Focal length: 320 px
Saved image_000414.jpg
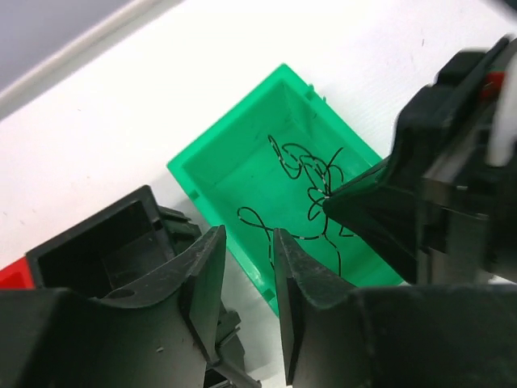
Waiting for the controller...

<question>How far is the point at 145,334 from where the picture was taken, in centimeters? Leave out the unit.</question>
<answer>5.0</answer>
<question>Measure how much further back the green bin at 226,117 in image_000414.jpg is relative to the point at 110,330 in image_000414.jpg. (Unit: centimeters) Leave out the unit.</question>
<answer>19.6</answer>
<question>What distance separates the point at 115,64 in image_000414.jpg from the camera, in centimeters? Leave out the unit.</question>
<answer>36.7</answer>
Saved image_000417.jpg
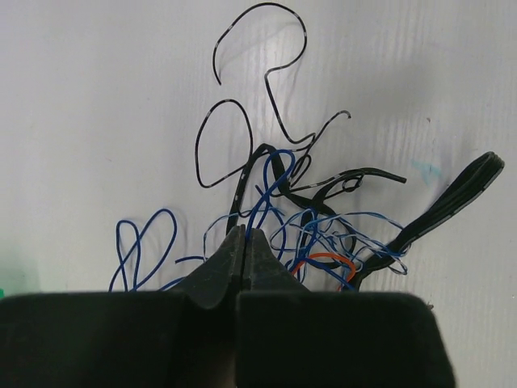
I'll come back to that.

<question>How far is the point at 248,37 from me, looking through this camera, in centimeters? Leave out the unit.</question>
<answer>20.2</answer>
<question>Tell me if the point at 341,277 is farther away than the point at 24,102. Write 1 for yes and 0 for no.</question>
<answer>0</answer>
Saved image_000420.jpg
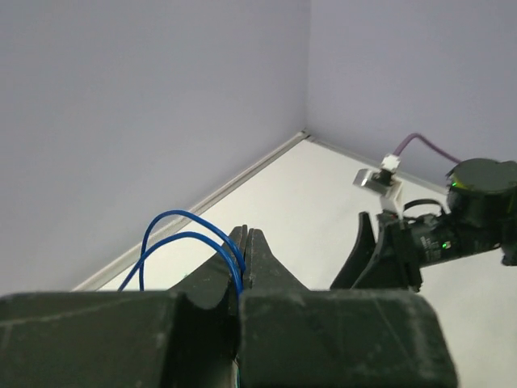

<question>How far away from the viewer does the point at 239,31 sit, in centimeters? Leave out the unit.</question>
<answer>70.0</answer>
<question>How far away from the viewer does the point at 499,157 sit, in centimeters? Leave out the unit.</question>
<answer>74.2</answer>
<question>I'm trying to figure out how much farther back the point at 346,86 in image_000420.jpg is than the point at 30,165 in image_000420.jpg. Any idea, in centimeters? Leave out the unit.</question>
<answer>40.9</answer>
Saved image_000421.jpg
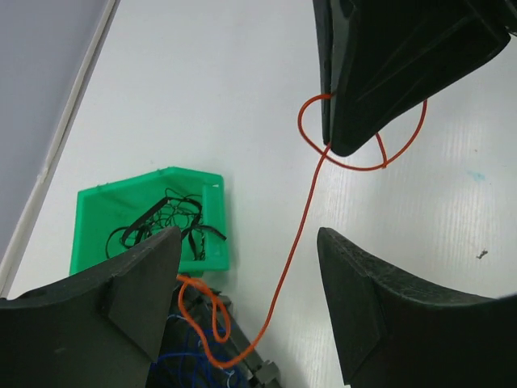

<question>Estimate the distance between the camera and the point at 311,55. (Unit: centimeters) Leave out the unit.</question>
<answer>45.3</answer>
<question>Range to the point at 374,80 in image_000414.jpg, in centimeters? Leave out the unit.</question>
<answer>29.6</answer>
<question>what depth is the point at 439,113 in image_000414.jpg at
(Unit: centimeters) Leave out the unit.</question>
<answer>9.7</answer>
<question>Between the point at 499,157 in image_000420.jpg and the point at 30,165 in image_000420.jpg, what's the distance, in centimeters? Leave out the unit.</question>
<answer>96.5</answer>
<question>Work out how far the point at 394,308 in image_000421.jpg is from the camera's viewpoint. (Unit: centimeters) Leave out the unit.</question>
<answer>6.3</answer>
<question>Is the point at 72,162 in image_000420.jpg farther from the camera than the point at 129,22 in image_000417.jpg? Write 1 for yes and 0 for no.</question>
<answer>1</answer>
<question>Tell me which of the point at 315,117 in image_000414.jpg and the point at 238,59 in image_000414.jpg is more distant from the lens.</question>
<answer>point at 238,59 in image_000414.jpg</answer>
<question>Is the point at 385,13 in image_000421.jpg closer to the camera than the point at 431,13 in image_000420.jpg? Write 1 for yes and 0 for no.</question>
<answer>1</answer>
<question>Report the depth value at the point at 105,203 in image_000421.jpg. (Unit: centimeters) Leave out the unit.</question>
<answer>41.4</answer>
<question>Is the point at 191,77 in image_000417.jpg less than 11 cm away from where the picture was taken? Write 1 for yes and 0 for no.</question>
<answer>0</answer>
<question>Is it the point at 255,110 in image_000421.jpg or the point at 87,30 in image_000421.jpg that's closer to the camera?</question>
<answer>point at 255,110 in image_000421.jpg</answer>
